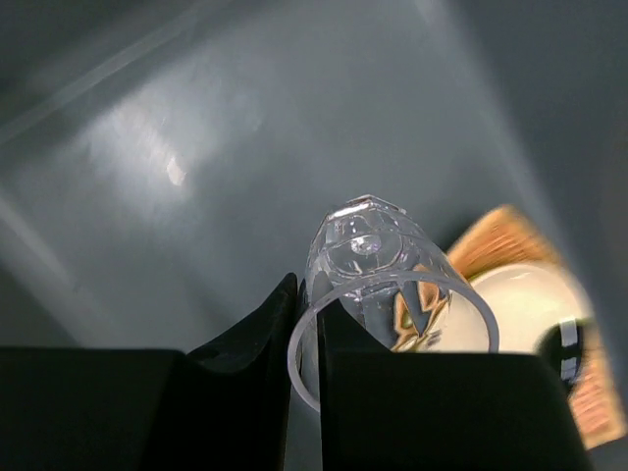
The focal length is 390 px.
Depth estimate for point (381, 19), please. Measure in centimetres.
25.2 cm
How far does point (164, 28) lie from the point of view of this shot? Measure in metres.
0.216 m
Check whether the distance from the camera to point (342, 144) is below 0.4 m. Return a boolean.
true
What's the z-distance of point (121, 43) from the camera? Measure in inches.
8.2 in
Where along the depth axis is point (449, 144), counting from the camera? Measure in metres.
0.279 m
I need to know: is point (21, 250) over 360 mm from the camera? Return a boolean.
false
